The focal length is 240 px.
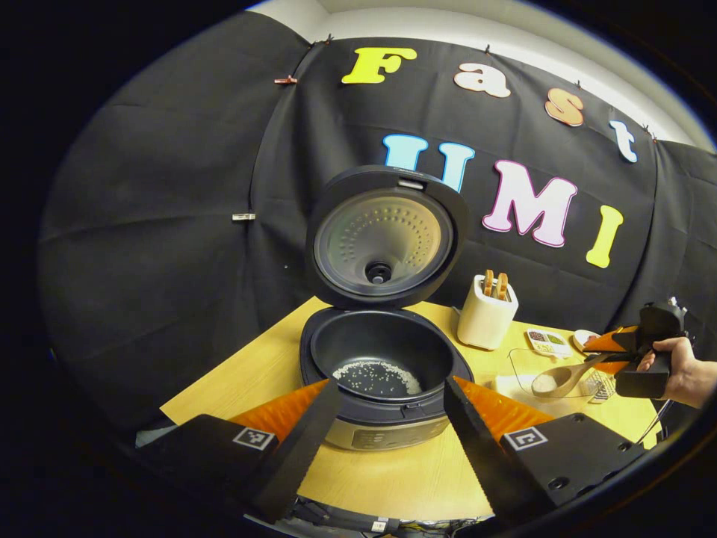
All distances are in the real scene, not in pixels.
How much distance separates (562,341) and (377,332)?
2.212ft

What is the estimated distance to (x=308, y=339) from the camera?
31.1 cm

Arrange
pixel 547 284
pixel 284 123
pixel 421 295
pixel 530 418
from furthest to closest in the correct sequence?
pixel 284 123, pixel 547 284, pixel 421 295, pixel 530 418

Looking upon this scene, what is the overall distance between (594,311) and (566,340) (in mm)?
316

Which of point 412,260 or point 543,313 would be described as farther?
point 543,313

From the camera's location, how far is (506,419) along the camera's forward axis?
7.1 centimetres

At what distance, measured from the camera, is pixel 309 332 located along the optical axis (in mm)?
326

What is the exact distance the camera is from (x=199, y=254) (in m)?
0.712

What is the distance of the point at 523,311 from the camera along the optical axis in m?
0.765

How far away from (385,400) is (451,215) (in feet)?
0.896

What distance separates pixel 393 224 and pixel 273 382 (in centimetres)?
37.4

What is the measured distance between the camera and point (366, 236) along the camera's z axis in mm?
334

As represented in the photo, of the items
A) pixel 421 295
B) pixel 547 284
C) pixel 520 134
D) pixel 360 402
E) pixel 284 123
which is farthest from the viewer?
pixel 284 123

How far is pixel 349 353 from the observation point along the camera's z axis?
15.40 inches

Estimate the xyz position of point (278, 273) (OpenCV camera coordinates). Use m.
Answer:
(-0.339, 0.018, 0.975)

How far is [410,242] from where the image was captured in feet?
1.132

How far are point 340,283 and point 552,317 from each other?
0.908 m

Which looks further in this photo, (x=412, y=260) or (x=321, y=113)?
(x=321, y=113)

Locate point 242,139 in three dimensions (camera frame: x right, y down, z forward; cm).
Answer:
(-47.2, -56.1, 71.6)

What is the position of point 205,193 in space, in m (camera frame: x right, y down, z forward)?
(-0.543, -0.292, 0.667)

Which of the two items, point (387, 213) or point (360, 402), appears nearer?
point (360, 402)

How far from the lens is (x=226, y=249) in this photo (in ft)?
2.732

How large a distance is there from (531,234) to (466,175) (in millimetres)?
342
